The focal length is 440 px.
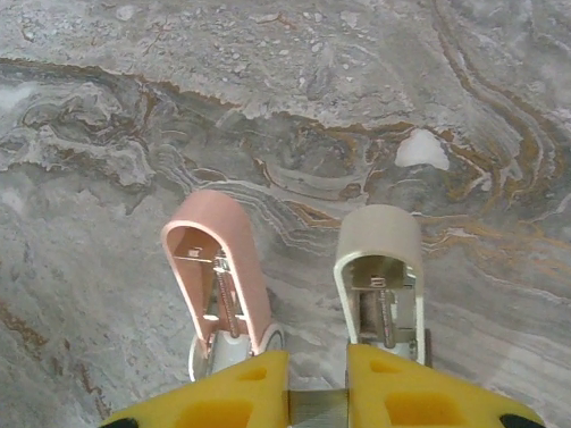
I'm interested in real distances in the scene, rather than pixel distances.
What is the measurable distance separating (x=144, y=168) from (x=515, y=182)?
6.44 inches

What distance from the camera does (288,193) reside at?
191 millimetres

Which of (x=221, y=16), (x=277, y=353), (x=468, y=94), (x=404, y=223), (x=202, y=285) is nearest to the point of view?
(x=277, y=353)

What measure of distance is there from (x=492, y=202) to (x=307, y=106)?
0.09 m

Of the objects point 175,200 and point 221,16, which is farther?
point 221,16

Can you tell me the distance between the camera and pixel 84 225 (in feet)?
0.71

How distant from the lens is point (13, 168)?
23.7cm

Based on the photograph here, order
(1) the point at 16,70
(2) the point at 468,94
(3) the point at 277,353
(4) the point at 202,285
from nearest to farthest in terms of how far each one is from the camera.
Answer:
(3) the point at 277,353 < (4) the point at 202,285 < (2) the point at 468,94 < (1) the point at 16,70

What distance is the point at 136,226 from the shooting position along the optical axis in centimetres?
20.7

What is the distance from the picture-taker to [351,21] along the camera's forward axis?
0.20 m

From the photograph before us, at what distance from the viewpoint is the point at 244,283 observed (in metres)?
0.14

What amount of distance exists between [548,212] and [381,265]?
0.302 ft

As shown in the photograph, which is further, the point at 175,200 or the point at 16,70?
the point at 16,70

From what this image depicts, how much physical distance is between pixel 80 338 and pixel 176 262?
0.310ft

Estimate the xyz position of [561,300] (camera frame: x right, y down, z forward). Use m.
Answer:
(0.098, 0.031, 0.152)

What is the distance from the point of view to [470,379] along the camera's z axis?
153mm

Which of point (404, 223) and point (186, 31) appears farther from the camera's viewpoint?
point (186, 31)

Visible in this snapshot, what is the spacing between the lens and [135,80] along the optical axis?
0.23 meters

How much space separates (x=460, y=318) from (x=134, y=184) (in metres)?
0.15

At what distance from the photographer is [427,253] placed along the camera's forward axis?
169mm

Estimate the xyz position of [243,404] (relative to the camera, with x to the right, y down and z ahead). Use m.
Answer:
(-0.007, 0.030, 0.071)

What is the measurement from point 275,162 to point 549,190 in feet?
0.37

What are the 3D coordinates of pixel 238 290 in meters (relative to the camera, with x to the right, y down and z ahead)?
(-0.014, 0.023, 0.134)
